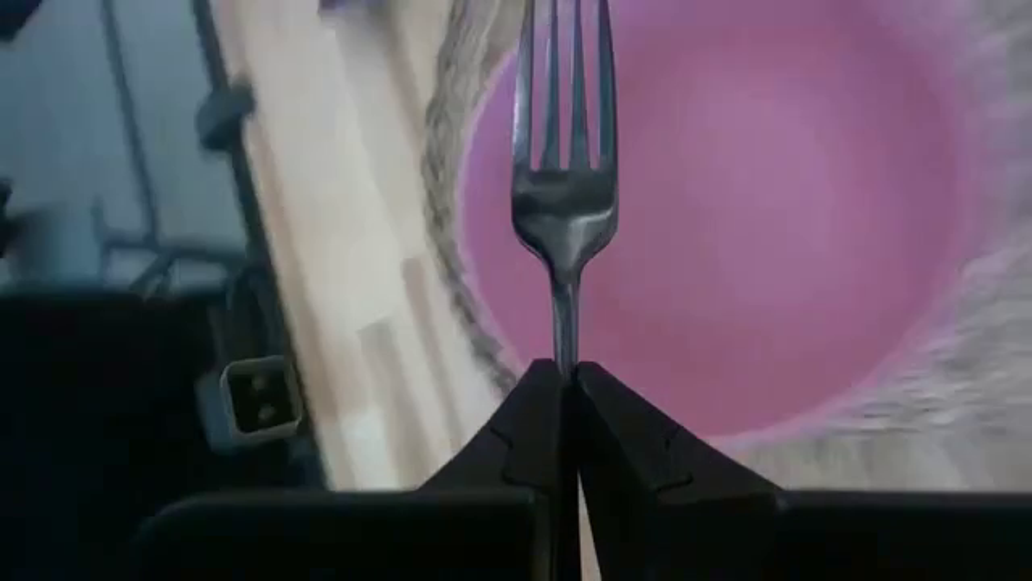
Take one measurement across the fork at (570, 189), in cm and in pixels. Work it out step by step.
Real span ≈ 2.0 cm
Opposite edges: (511, 189), (616, 189)
Apparent span = 616 - 511 = 105 px
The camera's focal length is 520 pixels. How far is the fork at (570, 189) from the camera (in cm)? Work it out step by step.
Depth = focal length × real span / apparent span = 520 × 2.0 / 105 = 9.9 cm
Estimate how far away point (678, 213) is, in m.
0.213
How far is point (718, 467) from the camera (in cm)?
6.3
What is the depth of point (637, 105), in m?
0.208
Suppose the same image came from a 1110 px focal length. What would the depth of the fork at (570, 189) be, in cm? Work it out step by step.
Depth = focal length × real span / apparent span = 1110 × 2.0 / 105 = 21.1 cm
